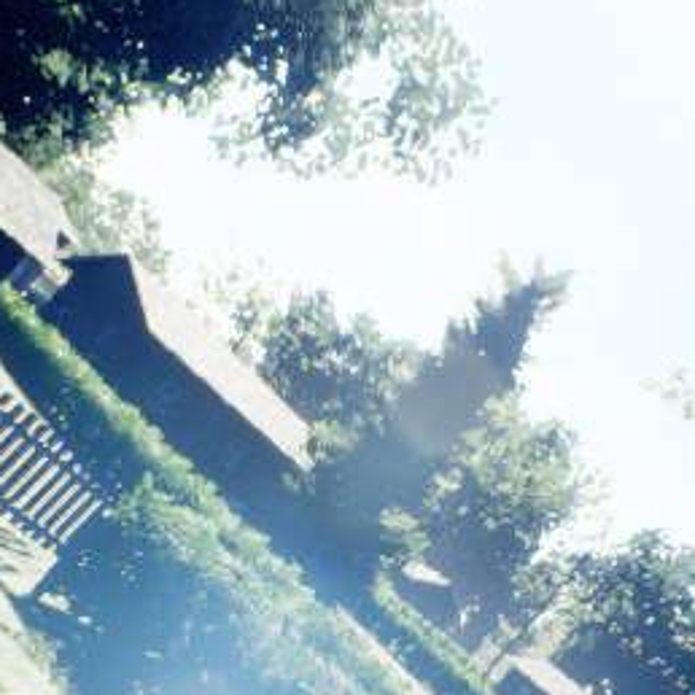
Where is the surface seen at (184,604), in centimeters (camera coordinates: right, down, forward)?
(-180, 286, 907)

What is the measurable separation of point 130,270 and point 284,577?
89.9 feet

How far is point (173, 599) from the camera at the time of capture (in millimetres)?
9318

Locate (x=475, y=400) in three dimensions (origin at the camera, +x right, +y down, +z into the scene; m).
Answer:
(6.23, 2.96, 42.74)

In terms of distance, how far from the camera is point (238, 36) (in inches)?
967

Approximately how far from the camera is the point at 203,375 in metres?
39.2

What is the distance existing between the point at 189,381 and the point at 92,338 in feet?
16.5

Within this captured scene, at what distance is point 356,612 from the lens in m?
48.7

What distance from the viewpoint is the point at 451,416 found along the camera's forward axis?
4234 centimetres

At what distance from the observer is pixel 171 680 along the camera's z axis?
8349 mm

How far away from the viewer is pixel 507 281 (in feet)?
148

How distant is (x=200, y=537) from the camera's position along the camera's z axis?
9755 millimetres

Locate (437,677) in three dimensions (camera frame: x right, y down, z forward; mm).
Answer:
(4749, 17377, 42555)

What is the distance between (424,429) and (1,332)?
2001cm

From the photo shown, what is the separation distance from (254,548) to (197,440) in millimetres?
22565

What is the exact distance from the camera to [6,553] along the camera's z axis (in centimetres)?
1154
